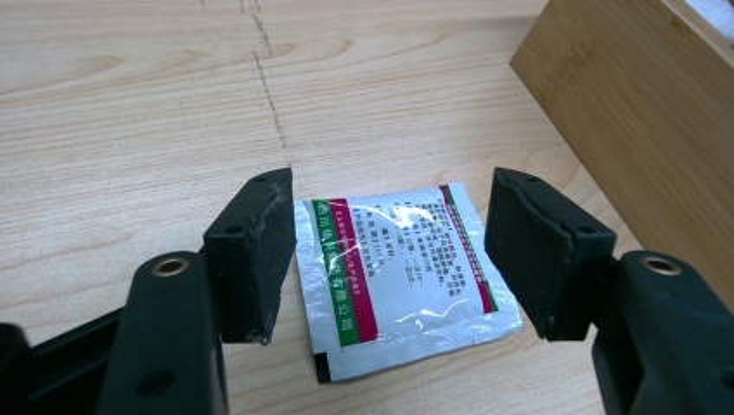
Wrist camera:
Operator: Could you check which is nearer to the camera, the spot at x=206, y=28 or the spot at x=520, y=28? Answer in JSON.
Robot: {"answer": "spot at x=206, y=28"}
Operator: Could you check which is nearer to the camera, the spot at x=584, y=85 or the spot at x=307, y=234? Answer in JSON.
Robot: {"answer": "spot at x=307, y=234"}
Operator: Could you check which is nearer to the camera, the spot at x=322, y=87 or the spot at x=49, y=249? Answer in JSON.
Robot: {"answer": "spot at x=49, y=249"}
